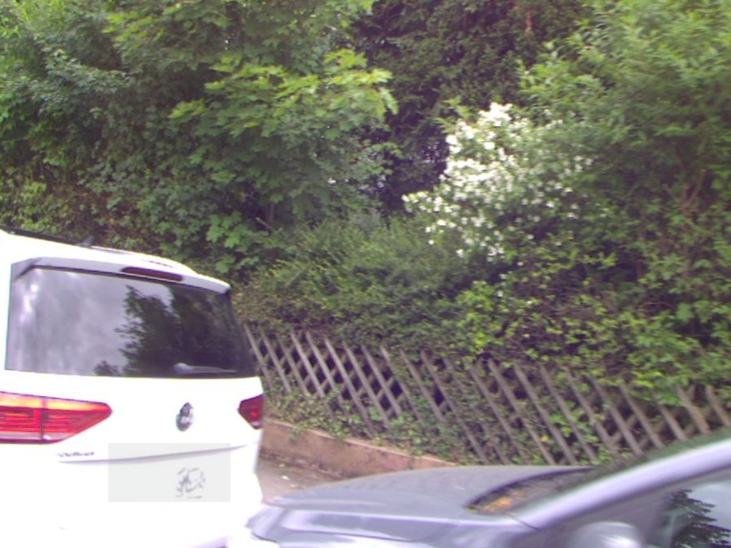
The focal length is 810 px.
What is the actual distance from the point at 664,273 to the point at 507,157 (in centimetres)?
158

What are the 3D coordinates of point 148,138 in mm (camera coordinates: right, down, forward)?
(-1950, -1178, 7532)

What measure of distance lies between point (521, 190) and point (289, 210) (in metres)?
2.48

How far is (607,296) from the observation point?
5645mm

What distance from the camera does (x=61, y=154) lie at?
875cm

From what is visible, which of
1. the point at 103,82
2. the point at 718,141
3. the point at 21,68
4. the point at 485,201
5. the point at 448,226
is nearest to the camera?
the point at 718,141

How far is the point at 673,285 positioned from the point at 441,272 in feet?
6.13

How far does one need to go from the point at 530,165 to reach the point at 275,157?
2358 millimetres

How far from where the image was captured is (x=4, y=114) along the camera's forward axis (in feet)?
28.5

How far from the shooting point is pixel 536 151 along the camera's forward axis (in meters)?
5.77

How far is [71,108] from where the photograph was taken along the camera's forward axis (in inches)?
319

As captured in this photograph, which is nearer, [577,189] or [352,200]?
[577,189]

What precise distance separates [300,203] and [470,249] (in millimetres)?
1652

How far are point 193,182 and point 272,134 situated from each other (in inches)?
49.3

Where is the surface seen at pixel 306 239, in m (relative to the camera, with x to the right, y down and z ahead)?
(-0.50, -0.27, 6.98)

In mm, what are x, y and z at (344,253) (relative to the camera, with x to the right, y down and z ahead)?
(-167, -165, 6897)

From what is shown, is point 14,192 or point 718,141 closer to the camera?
point 718,141

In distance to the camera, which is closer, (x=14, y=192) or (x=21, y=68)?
(x=21, y=68)

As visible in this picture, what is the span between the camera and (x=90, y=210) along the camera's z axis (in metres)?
9.44

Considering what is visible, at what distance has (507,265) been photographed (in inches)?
228

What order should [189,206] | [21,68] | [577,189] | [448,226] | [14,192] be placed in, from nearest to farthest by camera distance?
[577,189] → [448,226] → [189,206] → [21,68] → [14,192]

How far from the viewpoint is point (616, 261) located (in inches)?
214

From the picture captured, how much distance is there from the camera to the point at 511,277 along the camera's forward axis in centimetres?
607
